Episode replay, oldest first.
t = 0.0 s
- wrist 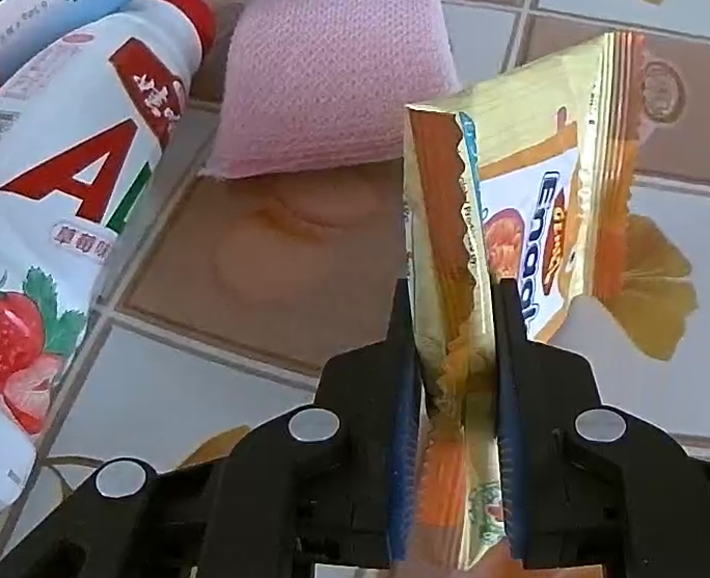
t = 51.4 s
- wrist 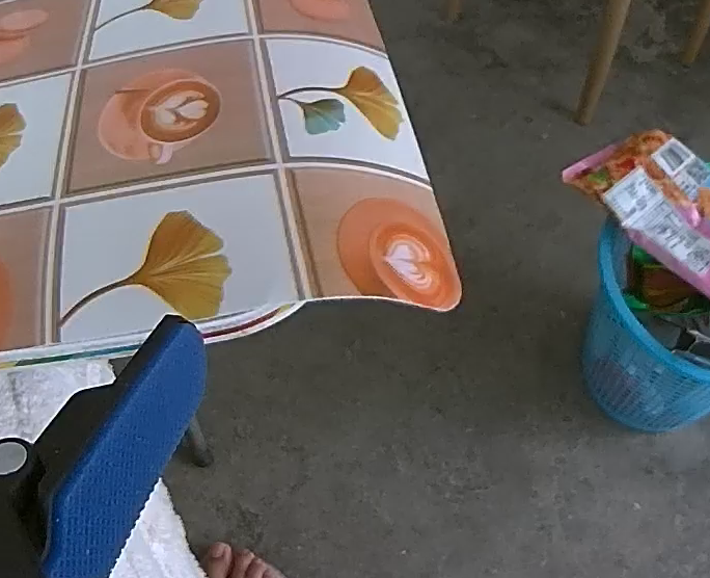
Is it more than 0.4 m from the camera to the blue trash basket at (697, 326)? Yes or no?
Yes
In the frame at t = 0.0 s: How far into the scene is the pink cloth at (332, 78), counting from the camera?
Roughly 0.208 m from the viewpoint.
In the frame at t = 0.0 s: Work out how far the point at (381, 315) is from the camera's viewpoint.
The camera is 0.194 m from the point at (381, 315).
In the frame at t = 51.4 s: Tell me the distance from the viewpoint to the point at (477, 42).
Depth: 1.085 m.
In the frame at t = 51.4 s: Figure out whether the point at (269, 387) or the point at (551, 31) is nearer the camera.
The closer one is the point at (269, 387).
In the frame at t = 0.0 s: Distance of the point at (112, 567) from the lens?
0.065 m.
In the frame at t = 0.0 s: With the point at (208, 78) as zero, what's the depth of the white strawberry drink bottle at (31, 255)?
Around -0.114 m, I think.
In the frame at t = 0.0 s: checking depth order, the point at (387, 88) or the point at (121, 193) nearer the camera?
That's the point at (121, 193).
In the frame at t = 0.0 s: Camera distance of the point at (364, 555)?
I'd say 0.073 m.
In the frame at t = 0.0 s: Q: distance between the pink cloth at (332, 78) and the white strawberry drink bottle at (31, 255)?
About 0.115 m, straight-line.
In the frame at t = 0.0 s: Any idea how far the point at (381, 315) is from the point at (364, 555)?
About 0.123 m apart.
